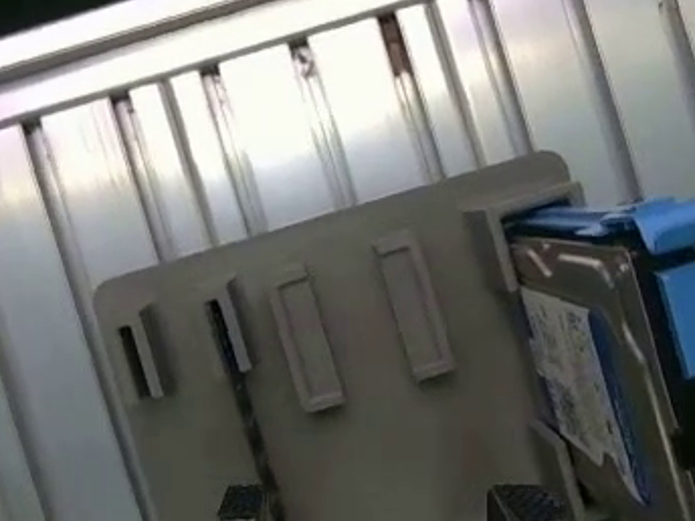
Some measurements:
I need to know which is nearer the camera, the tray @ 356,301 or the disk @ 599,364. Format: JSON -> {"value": "disk"}
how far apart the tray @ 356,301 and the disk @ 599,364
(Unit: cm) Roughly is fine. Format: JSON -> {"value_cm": 12}
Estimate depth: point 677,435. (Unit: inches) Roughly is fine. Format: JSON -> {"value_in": 8}
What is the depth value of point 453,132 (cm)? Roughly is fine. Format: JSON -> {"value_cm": 34}
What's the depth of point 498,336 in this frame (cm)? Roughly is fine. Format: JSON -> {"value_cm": 34}
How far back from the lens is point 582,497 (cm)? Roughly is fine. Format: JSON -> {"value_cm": 31}
